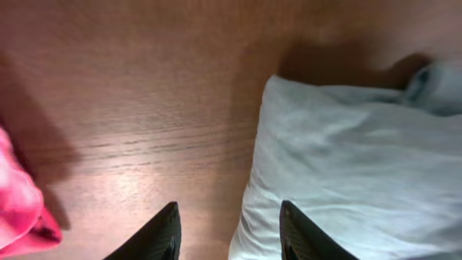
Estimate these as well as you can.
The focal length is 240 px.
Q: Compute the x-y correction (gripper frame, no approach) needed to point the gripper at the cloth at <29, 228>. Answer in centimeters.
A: left: 16.4 centimeters, down: 8.3 centimeters
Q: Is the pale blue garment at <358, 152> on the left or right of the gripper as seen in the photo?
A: right
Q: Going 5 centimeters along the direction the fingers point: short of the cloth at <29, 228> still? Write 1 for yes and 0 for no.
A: 1
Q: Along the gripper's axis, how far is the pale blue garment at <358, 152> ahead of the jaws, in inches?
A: around 1.7 inches
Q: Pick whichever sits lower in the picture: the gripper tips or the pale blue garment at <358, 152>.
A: the gripper tips
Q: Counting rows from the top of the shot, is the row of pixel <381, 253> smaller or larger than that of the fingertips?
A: larger
